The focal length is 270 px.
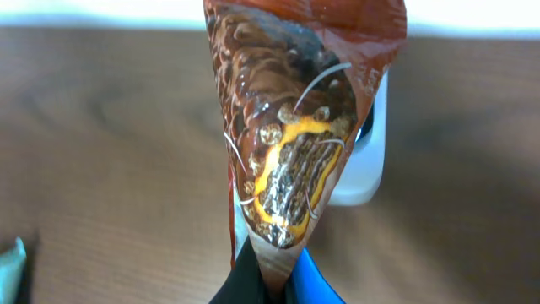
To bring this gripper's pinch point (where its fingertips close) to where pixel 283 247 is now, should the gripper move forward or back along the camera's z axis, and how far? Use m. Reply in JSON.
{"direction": "back", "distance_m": 0.029}

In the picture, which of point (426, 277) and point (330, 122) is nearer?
point (330, 122)

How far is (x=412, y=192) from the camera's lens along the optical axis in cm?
21.3

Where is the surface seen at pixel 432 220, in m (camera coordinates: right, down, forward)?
(0.124, 0.053, 0.204)

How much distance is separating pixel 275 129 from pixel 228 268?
17.7 centimetres

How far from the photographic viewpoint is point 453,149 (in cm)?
21.9

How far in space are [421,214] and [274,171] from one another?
18.6cm

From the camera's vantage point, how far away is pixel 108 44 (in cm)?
30.5

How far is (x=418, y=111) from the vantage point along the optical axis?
0.763 feet

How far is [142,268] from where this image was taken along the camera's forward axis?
0.223 meters

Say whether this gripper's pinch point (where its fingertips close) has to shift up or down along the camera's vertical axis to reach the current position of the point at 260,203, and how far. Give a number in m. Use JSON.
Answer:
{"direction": "up", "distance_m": 0.022}

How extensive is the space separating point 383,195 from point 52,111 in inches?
13.23

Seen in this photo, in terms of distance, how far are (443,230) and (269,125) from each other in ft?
0.645

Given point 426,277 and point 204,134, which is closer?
point 426,277

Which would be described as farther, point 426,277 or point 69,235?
point 69,235

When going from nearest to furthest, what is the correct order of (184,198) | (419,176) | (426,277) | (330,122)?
(330,122) < (426,277) < (419,176) < (184,198)

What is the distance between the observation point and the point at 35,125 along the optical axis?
0.933ft

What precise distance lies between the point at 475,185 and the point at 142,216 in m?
0.272

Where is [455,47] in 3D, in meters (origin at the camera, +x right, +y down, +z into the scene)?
(0.170, -0.094, 0.246)

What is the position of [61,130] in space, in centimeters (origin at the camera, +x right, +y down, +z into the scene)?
(-21.1, -2.1, 27.7)

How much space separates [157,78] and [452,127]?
278mm

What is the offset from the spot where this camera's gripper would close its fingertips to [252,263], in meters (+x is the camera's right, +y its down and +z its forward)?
(-0.004, -0.006, -0.026)

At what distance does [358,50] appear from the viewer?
0.083 m

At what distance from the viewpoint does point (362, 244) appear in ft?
0.677

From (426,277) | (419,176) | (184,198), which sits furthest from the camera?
(184,198)

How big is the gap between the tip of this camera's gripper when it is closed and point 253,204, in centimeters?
3.4

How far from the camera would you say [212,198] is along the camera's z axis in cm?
23.3
